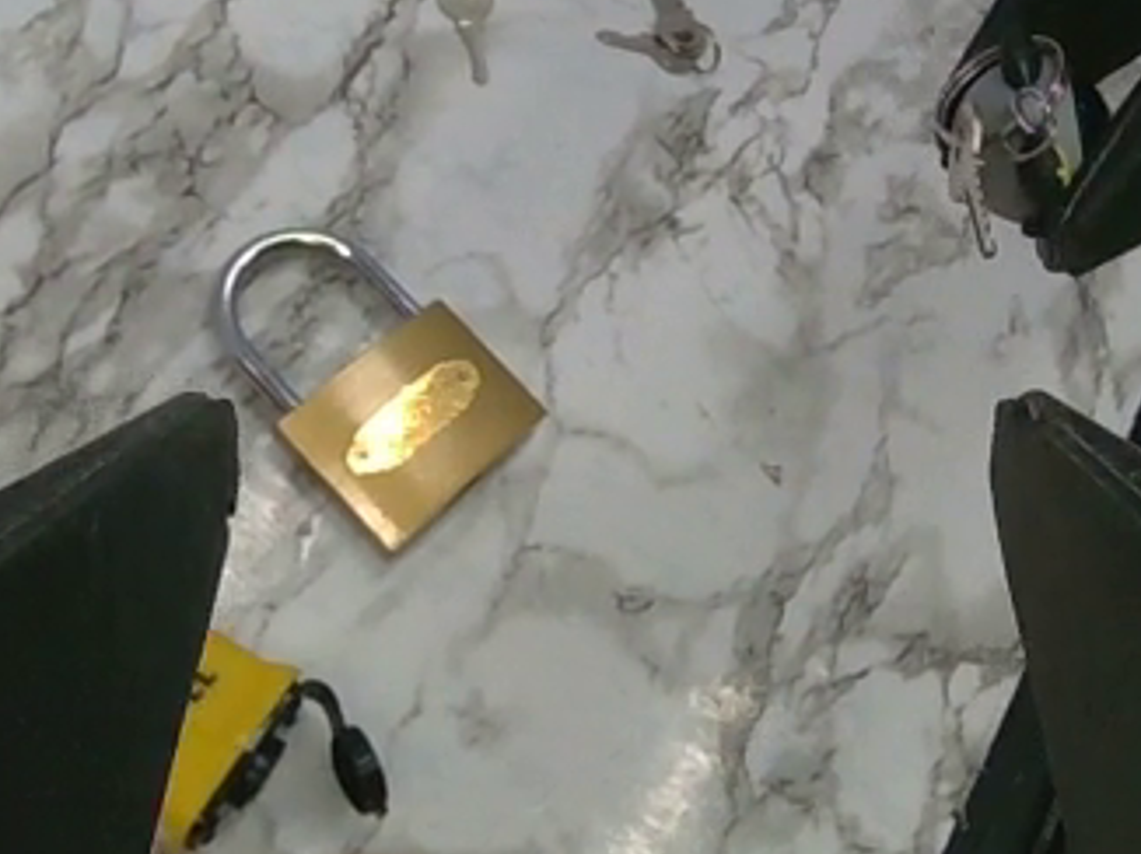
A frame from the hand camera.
Moving the small padlock located at (425,411) over to the yellow padlock located at (246,701) requires a horizontal shift in the frame to the left.
The vertical direction in the picture that takes the yellow padlock located at (246,701) to the small padlock located at (425,411) is up.
